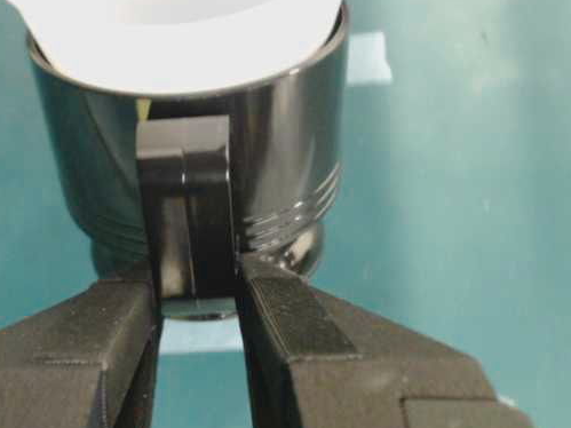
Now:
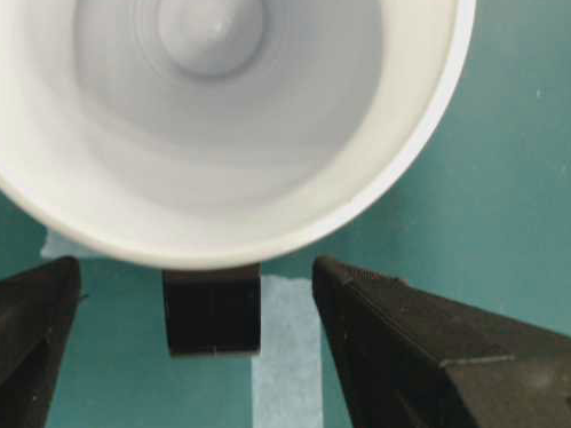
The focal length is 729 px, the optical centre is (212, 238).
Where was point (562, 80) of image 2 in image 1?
[506, 193]
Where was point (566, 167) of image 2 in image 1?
[517, 262]
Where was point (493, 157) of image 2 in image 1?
[456, 257]
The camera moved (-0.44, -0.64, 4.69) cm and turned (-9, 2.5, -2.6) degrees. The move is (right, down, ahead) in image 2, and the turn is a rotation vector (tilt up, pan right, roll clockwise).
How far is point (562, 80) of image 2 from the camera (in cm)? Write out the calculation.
Match in image 1: (506, 193)
Lens distortion: small
Without the rotation = (506, 193) rotated by (9, -2.5, 2.6) degrees = (480, 91)
Disparity in x = 480 − 562 = -82 px
Pixels from centre = 480 − 212 = 268 px
Depth = (focal length × move right − pixels from centre × move ahead) ÷ disparity = (729 × (-0.44) − 268 × 4.69) ÷ (-82) = (-320.76 − 1256.92) ÷ (-82) = -1577.68 ÷ (-82) = 19.2 cm
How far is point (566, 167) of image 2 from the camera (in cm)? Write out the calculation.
Match in image 1: (517, 262)
Lens distortion: small
Without the rotation = (517, 262) rotated by (9, -2.5, 2.6) degrees = (483, 161)
Disparity in x = 483 − 566 = -83 px
Pixels from centre = 483 − 212 = 271 px
Depth = (focal length × move right − pixels from centre × move ahead) ÷ disparity = (729 × (-0.44) − 271 × 4.69) ÷ (-83) = (-320.76 − 1270.99) ÷ (-83) = -1591.75 ÷ (-83) = 19.2 cm
